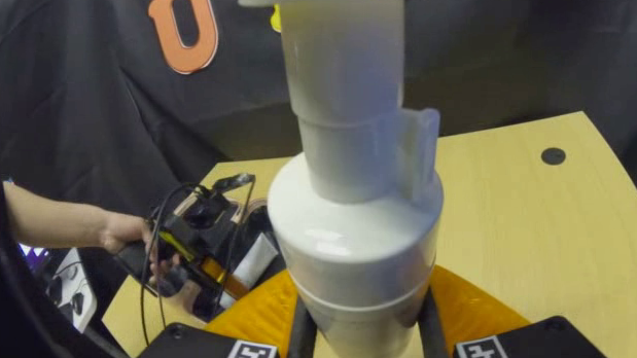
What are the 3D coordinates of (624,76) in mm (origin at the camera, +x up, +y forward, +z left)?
(250, 518, -716)

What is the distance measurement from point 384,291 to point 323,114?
2.10 inches

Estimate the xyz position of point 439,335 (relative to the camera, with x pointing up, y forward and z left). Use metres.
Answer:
(-0.056, 0.089, -0.035)

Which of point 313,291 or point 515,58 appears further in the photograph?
point 515,58

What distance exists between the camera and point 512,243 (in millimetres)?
451

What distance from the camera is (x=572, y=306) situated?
1.040ft

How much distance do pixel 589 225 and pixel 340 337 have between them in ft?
1.64

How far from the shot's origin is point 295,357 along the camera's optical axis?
0.282 feet

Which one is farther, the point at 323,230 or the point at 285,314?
the point at 285,314

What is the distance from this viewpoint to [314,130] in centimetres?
6.6

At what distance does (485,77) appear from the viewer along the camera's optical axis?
65.4 centimetres

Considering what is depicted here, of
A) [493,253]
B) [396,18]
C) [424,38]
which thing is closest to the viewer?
[396,18]

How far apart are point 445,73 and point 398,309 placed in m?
0.71

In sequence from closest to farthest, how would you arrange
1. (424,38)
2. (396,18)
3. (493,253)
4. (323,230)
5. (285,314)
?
(396,18)
(323,230)
(285,314)
(493,253)
(424,38)

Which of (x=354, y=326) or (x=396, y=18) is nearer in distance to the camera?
(x=396, y=18)

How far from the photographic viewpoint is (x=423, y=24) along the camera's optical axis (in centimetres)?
61.1

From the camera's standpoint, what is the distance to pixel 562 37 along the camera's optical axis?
0.53 metres

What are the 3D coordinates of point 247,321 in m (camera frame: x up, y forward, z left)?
(-0.055, 0.104, 0.025)

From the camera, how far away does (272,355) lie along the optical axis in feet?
0.27

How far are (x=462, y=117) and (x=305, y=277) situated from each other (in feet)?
2.53

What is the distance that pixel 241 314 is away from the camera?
0.355 feet

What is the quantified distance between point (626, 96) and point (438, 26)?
1.730 ft
